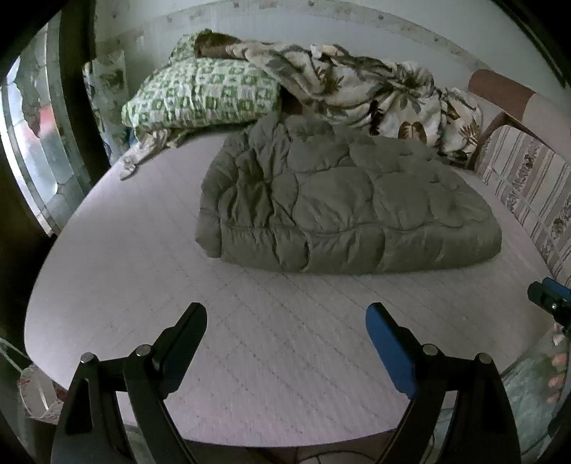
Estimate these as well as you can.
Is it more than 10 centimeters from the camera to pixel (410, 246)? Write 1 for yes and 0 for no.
1

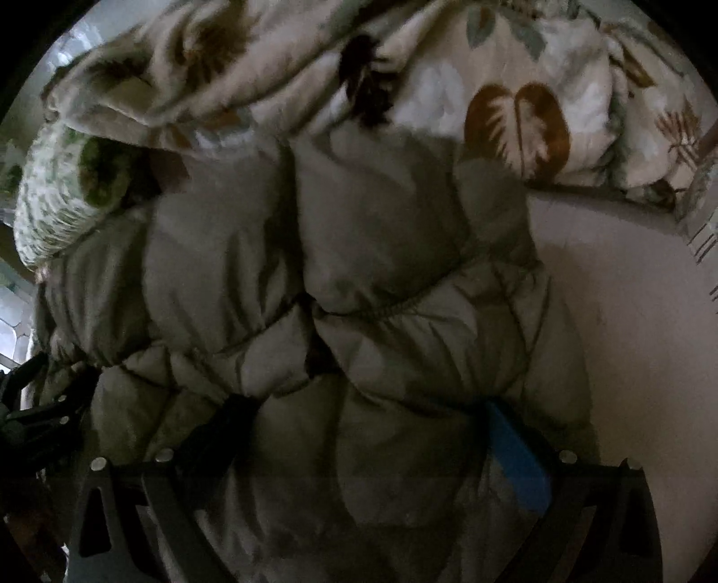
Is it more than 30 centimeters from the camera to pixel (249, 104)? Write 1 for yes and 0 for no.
0

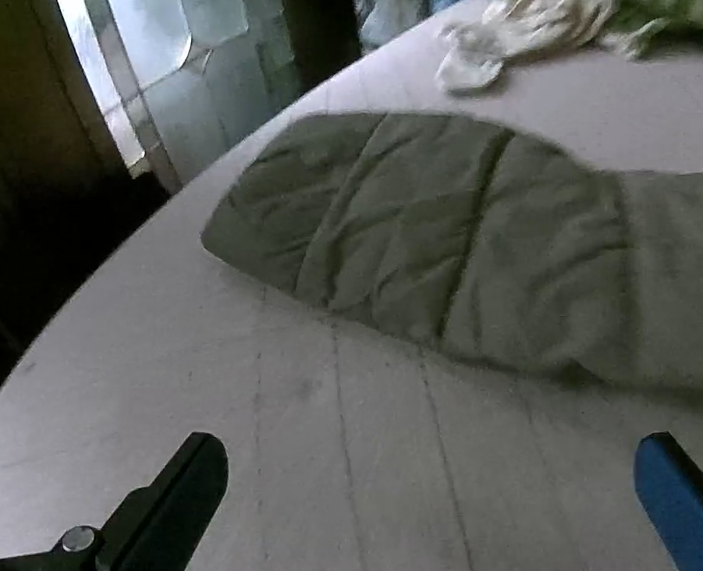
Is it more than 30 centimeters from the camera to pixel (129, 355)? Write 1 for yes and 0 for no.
0

